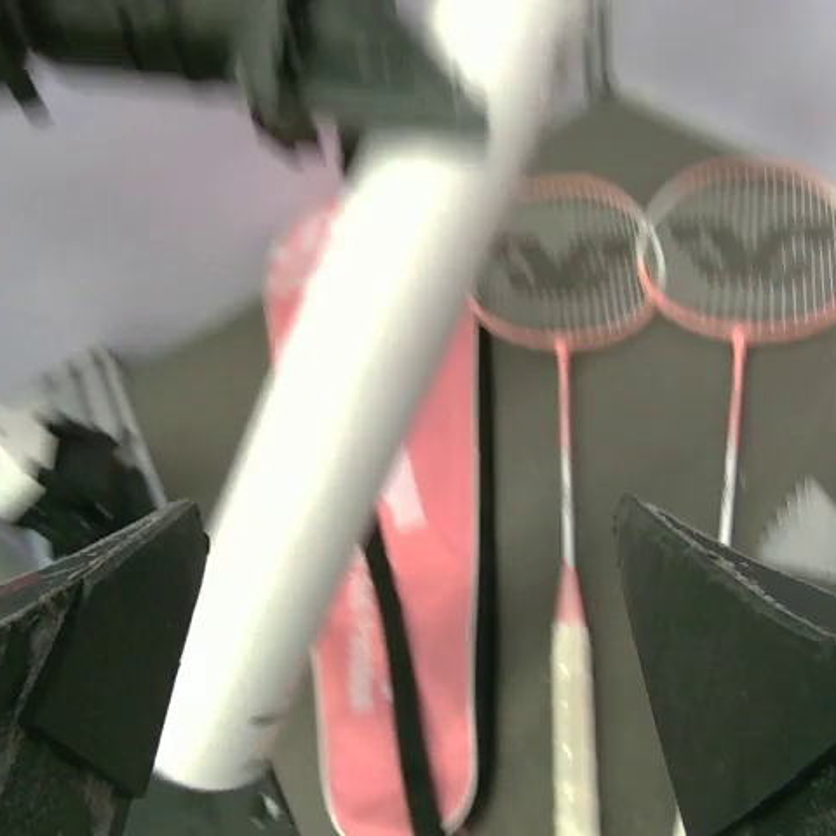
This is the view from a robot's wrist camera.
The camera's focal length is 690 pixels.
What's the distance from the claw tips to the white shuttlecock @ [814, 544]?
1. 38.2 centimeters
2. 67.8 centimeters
1

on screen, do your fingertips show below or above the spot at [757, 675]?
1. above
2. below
1

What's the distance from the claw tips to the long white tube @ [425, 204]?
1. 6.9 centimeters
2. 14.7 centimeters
2

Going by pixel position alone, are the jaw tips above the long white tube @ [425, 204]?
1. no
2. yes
1

